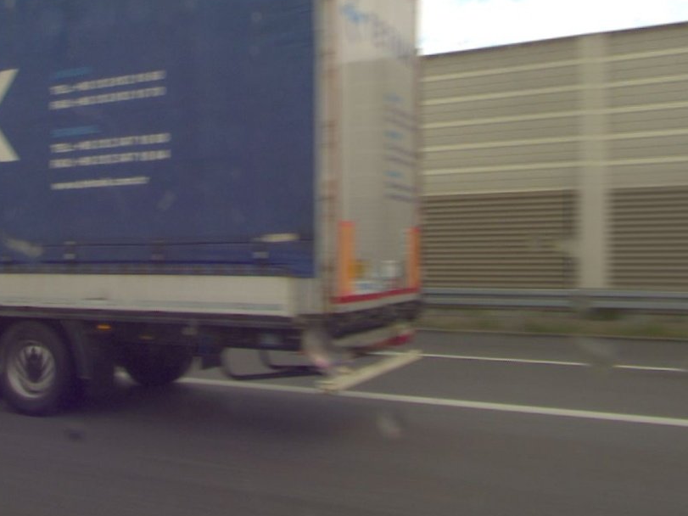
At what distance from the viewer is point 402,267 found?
6169mm

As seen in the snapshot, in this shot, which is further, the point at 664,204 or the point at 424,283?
the point at 664,204

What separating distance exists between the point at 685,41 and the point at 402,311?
13.6 meters

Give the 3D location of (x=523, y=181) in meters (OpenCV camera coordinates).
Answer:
(3.63, -1.56, 18.73)

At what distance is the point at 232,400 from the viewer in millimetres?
8528

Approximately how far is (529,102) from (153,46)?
13.0 meters

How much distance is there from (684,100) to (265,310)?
13637mm

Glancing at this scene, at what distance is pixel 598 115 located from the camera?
18.1m

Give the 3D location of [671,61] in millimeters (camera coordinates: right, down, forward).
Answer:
(6122, -3662, 17742)

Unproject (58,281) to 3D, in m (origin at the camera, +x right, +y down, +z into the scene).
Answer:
(-2.56, 0.21, 7.18)

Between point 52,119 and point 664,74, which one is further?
point 664,74

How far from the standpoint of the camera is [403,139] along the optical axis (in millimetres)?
6120

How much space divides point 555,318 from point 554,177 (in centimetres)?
284

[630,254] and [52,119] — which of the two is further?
[630,254]

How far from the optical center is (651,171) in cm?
1794

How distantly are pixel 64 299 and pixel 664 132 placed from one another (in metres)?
13.9

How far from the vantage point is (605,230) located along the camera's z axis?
711 inches

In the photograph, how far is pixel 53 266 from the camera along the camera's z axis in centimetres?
719

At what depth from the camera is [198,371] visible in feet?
29.7

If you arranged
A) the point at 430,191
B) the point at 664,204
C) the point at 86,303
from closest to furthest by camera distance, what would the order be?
the point at 430,191, the point at 86,303, the point at 664,204

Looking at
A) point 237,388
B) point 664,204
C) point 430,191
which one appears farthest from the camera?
point 664,204

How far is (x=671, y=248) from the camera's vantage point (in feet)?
58.1

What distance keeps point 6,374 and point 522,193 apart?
44.0 ft
